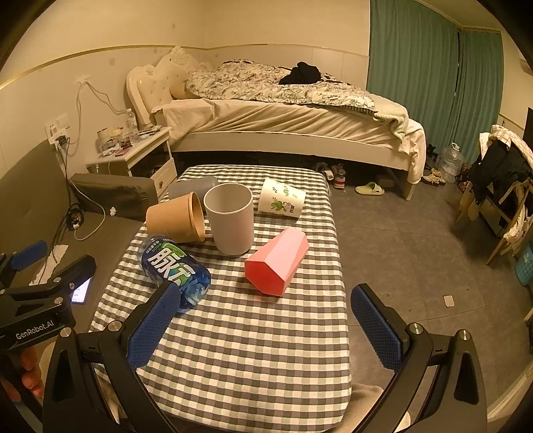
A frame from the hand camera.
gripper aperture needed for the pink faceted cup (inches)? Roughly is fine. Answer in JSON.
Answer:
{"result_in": 2}
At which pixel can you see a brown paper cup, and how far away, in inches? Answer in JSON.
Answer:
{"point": [176, 216], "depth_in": 12}
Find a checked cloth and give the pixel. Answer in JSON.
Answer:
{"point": [253, 349]}
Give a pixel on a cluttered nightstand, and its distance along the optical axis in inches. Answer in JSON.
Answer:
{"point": [140, 153], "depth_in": 36}
